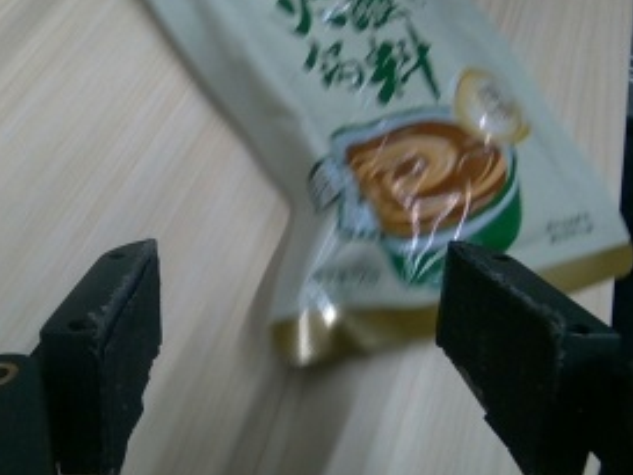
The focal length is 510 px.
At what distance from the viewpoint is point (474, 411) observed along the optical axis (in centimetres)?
13.9

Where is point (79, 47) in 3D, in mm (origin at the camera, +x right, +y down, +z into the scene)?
(-76, -61, 154)

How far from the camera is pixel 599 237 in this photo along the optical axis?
6.86 inches

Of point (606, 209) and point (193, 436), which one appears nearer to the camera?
point (193, 436)

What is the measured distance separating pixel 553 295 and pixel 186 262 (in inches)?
3.49

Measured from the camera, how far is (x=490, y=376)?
87 millimetres

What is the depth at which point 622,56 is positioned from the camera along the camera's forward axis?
21.7 cm

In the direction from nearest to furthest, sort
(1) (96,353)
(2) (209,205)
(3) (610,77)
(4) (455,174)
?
(1) (96,353) < (2) (209,205) < (4) (455,174) < (3) (610,77)

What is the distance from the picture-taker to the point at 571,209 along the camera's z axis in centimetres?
17.6

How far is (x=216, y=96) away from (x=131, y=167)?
0.124ft

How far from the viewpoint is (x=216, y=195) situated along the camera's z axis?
0.14 meters

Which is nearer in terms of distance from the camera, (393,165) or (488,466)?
(488,466)

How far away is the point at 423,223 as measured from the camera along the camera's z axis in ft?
0.51

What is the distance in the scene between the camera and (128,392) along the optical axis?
0.232ft

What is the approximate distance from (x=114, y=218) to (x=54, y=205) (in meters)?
0.02

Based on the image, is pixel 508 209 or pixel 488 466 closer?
pixel 488 466

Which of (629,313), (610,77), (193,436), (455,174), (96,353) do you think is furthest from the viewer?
(629,313)

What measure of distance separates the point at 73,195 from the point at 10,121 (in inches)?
1.22

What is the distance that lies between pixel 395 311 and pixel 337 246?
24 mm

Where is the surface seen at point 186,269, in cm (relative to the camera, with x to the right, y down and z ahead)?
(-3.5, 0.9, 13.3)

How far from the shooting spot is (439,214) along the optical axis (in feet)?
0.52

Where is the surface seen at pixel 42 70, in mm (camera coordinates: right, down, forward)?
(-84, -52, 147)
